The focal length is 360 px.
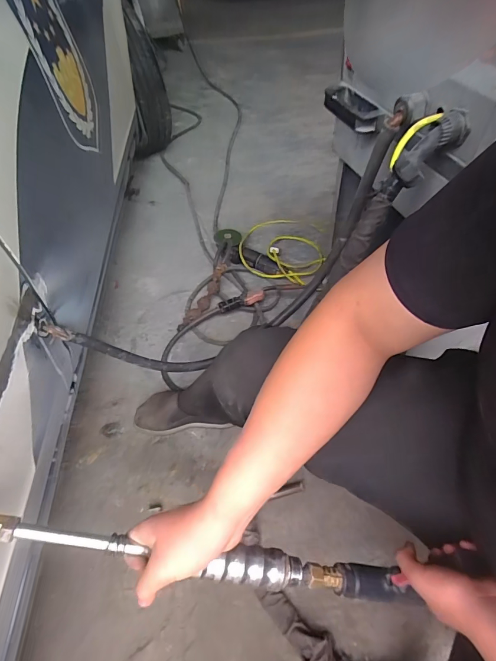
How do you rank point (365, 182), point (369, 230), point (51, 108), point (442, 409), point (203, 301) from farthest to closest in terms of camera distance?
point (203, 301) > point (51, 108) > point (365, 182) > point (369, 230) > point (442, 409)

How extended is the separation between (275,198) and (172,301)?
698 mm

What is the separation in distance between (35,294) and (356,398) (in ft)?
1.673

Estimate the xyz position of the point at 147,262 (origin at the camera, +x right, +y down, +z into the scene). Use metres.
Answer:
(-0.381, -0.260, 1.352)

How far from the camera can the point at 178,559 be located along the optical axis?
0.352 meters

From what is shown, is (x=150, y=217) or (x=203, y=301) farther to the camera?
(x=150, y=217)

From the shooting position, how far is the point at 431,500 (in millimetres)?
433

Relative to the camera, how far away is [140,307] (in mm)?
1211

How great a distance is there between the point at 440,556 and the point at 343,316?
33.6cm

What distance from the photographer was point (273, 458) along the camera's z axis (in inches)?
14.33

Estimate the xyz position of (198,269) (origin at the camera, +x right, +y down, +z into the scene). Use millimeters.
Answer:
(-185, -227, 1317)

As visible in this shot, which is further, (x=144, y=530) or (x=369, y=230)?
(x=369, y=230)

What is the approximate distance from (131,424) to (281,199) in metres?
1.117

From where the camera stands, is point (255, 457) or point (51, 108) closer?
point (255, 457)

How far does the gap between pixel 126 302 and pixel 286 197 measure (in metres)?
0.829

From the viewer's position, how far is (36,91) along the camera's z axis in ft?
2.111

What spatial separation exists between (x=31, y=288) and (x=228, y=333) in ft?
2.108

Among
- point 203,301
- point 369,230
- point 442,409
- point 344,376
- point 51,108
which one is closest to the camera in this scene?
point 344,376

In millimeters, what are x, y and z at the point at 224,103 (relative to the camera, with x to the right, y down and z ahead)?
(-152, -1475, 2308)

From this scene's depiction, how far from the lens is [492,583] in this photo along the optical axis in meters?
0.364

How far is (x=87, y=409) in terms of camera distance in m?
0.974

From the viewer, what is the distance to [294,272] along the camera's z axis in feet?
4.004

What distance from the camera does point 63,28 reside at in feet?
2.600
